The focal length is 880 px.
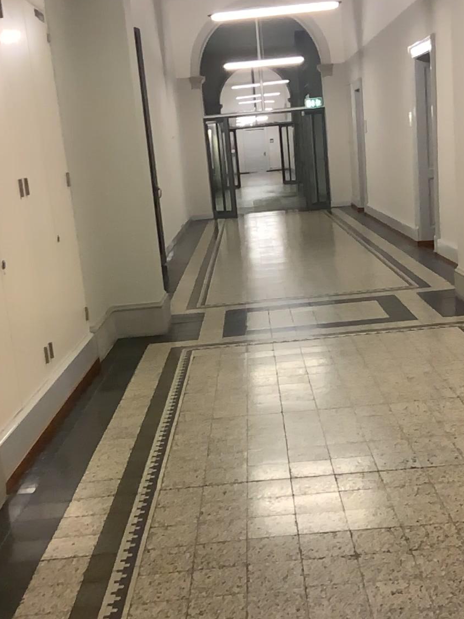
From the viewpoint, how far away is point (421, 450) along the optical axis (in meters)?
4.14

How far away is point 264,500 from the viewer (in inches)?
147

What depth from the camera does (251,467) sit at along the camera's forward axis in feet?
13.6

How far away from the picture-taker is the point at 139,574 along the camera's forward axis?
3.17 m

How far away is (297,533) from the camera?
3.39 metres

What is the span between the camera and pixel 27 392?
4963mm

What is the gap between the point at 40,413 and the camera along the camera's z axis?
195 inches

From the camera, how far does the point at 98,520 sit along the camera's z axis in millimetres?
3685

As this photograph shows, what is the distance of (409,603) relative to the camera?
279 cm
